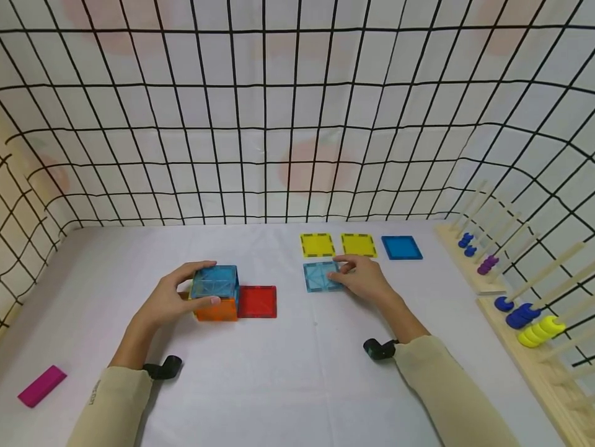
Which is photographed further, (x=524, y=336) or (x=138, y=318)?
(x=524, y=336)

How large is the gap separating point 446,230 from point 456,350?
0.30m

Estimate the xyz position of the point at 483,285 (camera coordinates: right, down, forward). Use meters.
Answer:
(0.376, 0.140, 0.657)

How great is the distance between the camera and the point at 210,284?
0.53 metres

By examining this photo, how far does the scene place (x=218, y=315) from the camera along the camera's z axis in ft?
1.76

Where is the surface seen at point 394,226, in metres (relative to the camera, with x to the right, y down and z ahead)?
(0.238, 0.008, 0.778)

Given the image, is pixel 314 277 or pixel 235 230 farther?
pixel 235 230

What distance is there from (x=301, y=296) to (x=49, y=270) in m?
0.54

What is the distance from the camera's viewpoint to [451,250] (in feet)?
2.37

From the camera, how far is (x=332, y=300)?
61.0cm

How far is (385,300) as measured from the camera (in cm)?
52.7

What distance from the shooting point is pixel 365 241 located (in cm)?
73.3

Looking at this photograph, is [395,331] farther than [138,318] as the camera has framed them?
Yes

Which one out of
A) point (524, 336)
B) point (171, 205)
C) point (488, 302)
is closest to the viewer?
point (524, 336)

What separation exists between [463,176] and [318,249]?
1.194 feet

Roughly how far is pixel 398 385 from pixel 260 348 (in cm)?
23.1

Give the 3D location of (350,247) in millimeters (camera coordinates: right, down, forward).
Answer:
(122, 63, 720)

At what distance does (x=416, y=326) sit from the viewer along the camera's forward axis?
1.633 ft

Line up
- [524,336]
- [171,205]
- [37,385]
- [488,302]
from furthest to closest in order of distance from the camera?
1. [171,205]
2. [488,302]
3. [524,336]
4. [37,385]

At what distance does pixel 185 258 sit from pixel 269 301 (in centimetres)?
23.3

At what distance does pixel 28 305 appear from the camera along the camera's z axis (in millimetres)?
529

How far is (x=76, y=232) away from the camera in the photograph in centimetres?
68.0

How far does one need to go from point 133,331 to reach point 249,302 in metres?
0.22
